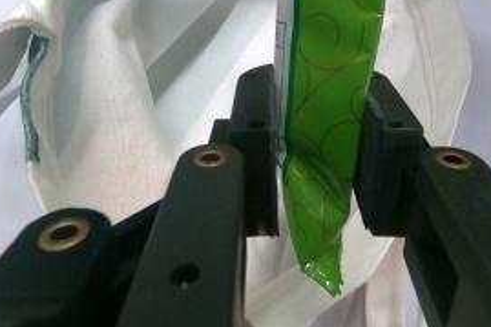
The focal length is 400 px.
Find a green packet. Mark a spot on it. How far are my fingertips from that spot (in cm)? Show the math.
Where the fingertips would meet: pixel (300, 92), depth: about 10.8 cm
Green packet: pixel (333, 8), depth: about 8.5 cm
Forward = object depth - fingertip depth = 8.5 - 10.8 = -2.3 cm
Right of the fingertips: about 0.6 cm
Down from the fingertips: about -1.7 cm
Straight-line distance = sqrt(forward^2 + right^2 + down^2) = sqrt((-2.3)^2 + 0.6^2 + (-1.7)^2) = 2.9 cm
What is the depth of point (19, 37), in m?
0.121
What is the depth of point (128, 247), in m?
0.068
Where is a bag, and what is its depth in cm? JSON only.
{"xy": [114, 59], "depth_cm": 17.2}
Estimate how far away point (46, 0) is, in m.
0.126
